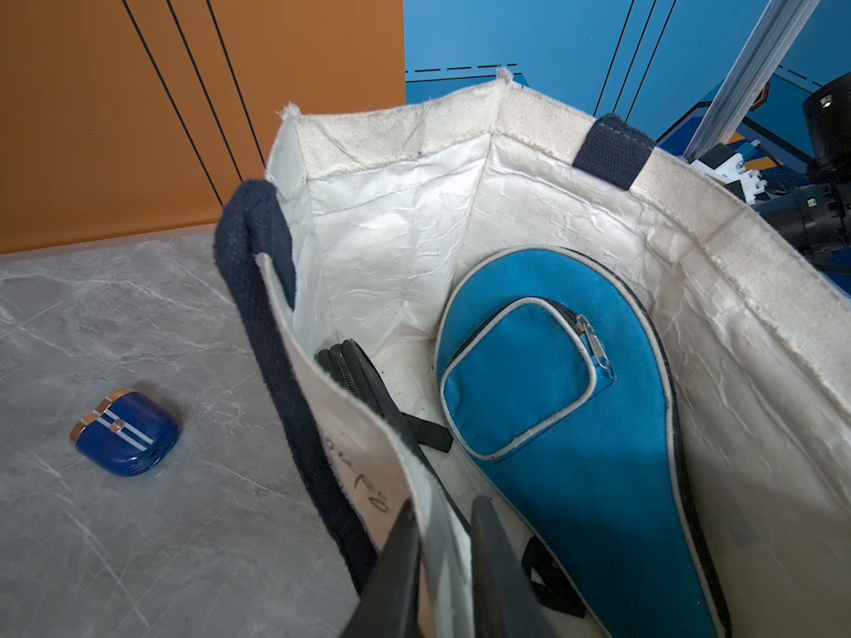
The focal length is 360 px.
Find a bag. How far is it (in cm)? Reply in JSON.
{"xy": [826, 433], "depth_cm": 13.7}
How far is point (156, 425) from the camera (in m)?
0.306
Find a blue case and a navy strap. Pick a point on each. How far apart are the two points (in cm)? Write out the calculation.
Blue case: at (557, 397), depth ≈ 24.0 cm
Navy strap: at (614, 153), depth ≈ 21.6 cm
Offset across the image ≈ 14.6 cm
Depth offset = 24.0 − 21.6 = 2.4 cm
Distance = √(offset across the image² + depth offset²) = √(14.6² + 2.4²) = 14.8 cm
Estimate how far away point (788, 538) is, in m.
0.157
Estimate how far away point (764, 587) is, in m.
0.172
